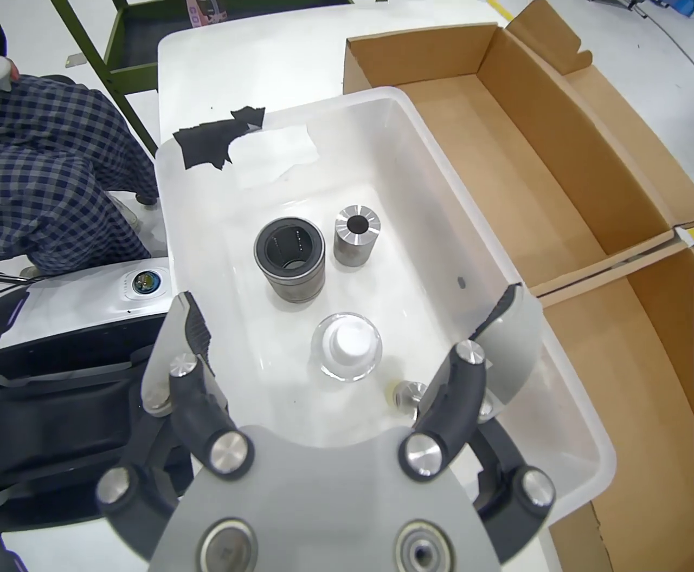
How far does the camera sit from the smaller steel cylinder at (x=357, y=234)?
About 21.5 cm.
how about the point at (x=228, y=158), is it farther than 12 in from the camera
No.
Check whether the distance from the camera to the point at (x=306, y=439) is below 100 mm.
No.
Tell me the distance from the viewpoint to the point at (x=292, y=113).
19.6 cm.
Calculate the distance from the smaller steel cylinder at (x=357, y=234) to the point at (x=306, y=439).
Around 17.2 cm.
